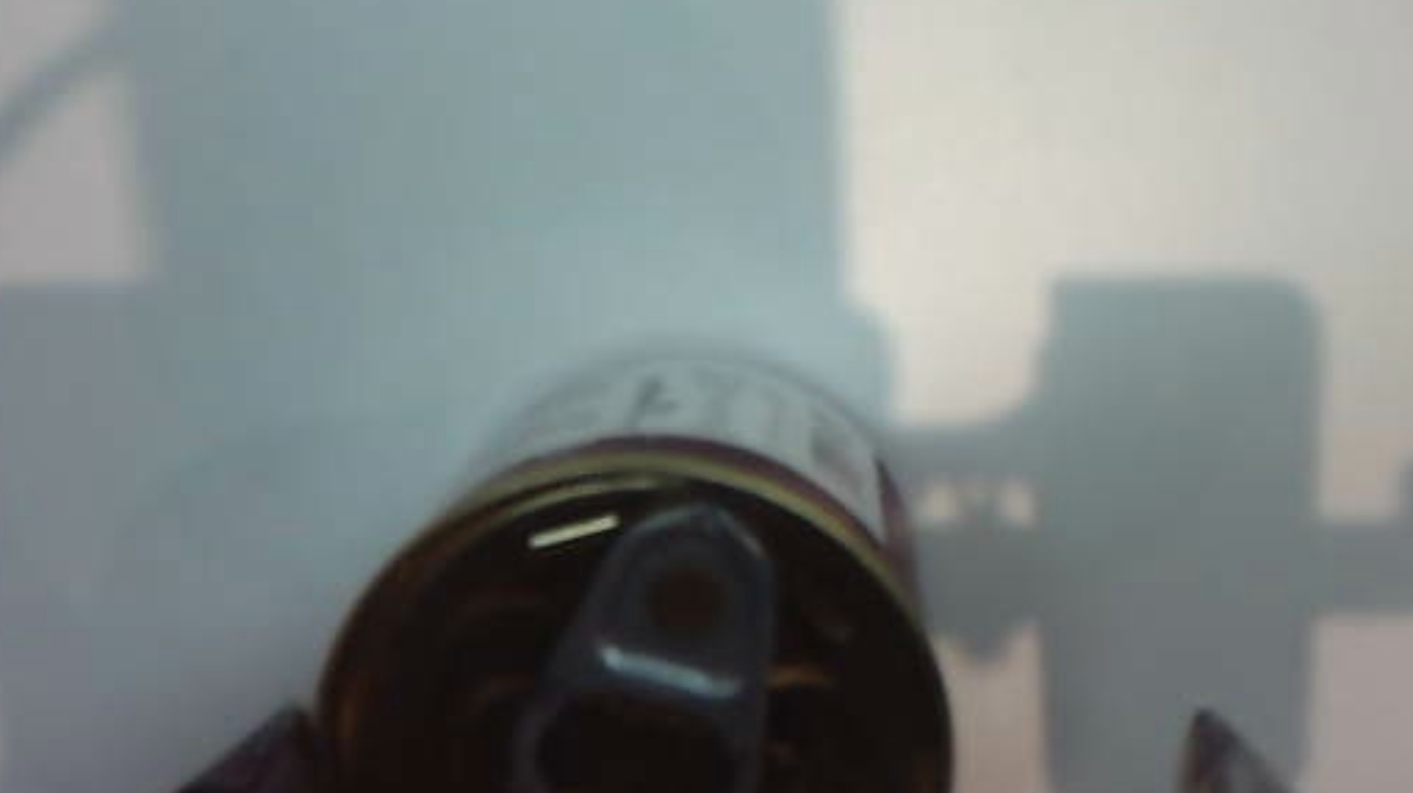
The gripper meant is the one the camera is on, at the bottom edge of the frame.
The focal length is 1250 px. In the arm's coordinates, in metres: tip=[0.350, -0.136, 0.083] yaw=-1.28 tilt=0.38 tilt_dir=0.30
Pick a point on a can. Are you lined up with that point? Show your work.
Can: at (638, 680)
Going straight down, the gripper lands at: (754, 710)
Error right in the picture ≈ -0.009 m
Error up in the picture ≈ 0.004 m
Picture right, in the arm's axes = (cos(yaw), sin(yaw)) = (cos(-1.28), sin(-1.28)) = (0.287, -0.958)
Picture up, in the arm's axes = (-sin(yaw), cos(yaw)) = (0.958, 0.287)
Move = error right × picture right + error up × picture up = -0.009 × (0.287, -0.958) + 0.004 × (0.958, 0.287) = (0.001, 0.010) m
Goal = tip + move = (0.350, -0.136) + (0.001, 0.010) = (0.351, -0.126) m
Length of the move = √(0.001² + 0.010²) = 0.010 m
Lined up (within 0.02 m)? 0.010 < 0.02, so yes
